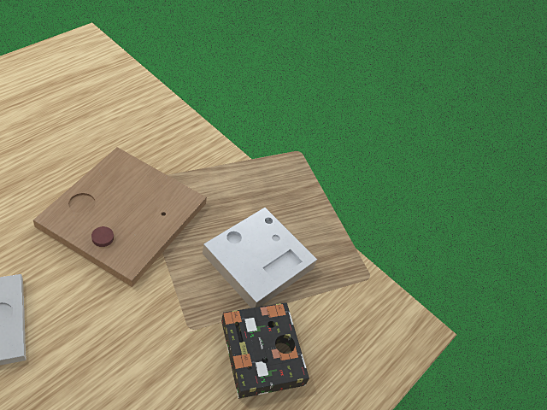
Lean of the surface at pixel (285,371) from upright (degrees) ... 90
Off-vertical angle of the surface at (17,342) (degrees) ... 90
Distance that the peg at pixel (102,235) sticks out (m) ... 0.008
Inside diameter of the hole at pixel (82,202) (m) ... 0.041
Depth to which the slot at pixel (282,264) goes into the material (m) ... 0.006
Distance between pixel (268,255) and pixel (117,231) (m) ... 0.239
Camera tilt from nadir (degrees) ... 40
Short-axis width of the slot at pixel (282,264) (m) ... 0.029
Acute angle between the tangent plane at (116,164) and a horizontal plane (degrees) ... 0
